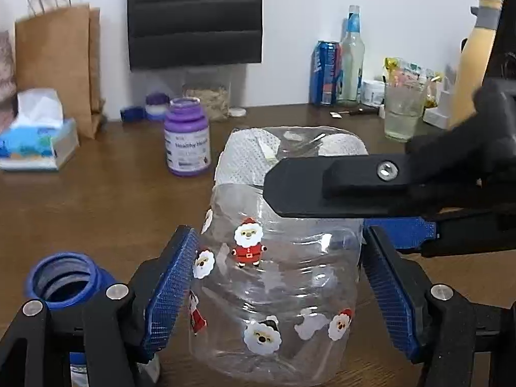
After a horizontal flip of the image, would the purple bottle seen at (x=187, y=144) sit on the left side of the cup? no
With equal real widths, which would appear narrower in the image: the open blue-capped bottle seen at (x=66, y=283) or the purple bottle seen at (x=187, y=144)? the purple bottle
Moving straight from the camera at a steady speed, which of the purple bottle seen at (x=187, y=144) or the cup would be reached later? the purple bottle
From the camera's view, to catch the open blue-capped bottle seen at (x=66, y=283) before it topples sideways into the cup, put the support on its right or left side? right
